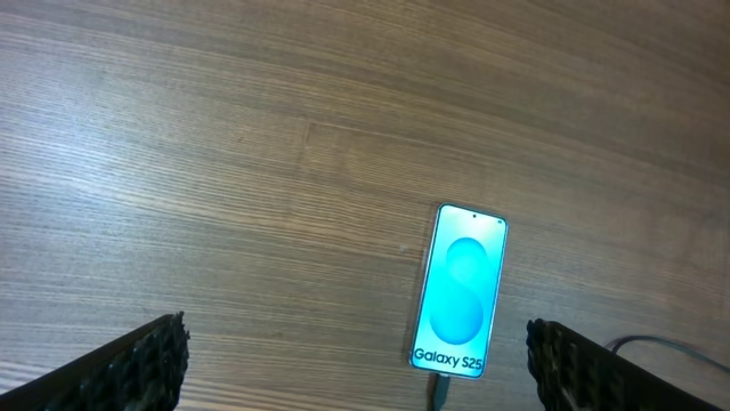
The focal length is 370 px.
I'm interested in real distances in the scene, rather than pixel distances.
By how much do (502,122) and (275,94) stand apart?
22.0 centimetres

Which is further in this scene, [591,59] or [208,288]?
[591,59]

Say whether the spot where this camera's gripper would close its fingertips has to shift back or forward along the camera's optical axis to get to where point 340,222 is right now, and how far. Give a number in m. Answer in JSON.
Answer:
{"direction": "forward", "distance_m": 0.226}

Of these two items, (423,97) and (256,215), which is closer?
(256,215)

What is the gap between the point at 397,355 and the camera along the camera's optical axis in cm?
31.9

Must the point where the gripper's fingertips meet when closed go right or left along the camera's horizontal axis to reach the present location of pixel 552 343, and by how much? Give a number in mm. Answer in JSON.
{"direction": "right", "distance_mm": 48}

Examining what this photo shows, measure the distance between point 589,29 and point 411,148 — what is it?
0.846 feet

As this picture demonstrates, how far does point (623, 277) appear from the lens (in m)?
0.380

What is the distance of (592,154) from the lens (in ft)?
1.273

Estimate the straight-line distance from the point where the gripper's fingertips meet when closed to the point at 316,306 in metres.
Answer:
0.223

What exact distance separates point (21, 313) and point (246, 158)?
19.4 centimetres

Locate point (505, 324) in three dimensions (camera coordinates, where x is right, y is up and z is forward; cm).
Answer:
(13.1, -11.1, 34.5)

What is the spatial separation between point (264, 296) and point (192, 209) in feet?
0.297

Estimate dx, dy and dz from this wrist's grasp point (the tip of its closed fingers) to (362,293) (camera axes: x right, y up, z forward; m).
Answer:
(-0.002, -0.041, 0.223)

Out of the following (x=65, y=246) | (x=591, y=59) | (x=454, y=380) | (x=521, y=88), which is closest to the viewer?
(x=65, y=246)

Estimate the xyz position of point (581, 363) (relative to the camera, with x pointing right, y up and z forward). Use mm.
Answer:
(47, -34, 80)

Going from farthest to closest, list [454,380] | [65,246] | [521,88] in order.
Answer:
[521,88]
[454,380]
[65,246]

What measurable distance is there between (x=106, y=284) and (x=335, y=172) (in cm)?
19.7

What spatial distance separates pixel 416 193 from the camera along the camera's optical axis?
1.113 feet

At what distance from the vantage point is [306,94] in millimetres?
327

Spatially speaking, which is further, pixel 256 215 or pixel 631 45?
pixel 631 45

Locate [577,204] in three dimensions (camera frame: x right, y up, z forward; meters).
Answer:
(0.217, 0.002, 0.377)

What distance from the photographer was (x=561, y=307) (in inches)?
14.16

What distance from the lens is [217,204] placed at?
30.0 centimetres

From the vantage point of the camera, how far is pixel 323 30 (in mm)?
337

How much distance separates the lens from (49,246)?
27.0 centimetres

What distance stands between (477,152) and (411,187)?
0.078 meters
